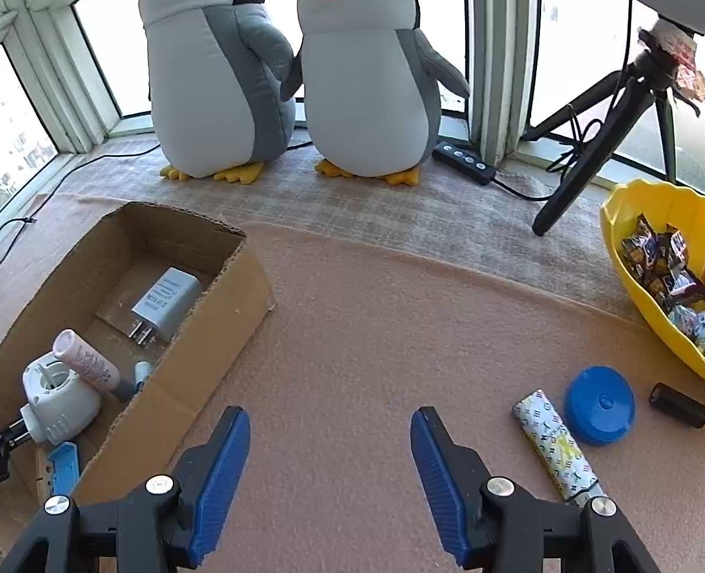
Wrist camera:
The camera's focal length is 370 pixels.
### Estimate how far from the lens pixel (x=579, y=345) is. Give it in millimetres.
About 212 mm.

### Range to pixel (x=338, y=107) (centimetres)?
About 29.2 cm.

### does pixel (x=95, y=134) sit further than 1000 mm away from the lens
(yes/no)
No.

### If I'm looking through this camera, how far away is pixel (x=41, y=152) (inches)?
About 19.9 in.

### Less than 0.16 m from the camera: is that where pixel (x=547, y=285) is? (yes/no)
No.

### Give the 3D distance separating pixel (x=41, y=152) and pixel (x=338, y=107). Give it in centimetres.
About 65.5 cm.

